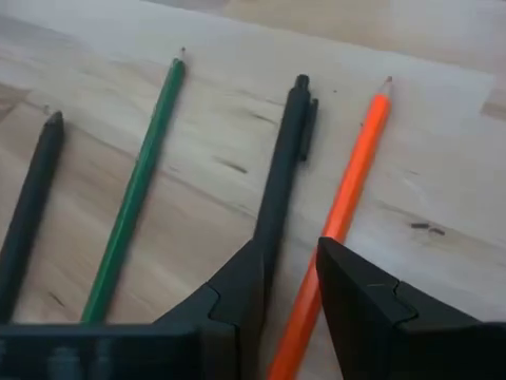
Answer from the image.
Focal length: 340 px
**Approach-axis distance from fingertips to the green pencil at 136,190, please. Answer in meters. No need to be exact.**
about 0.04m

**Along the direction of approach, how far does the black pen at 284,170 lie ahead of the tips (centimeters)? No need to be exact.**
about 3cm

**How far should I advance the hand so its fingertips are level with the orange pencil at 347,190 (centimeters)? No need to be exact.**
about 2cm

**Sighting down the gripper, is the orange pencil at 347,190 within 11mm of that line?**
no

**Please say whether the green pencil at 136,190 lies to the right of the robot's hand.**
no

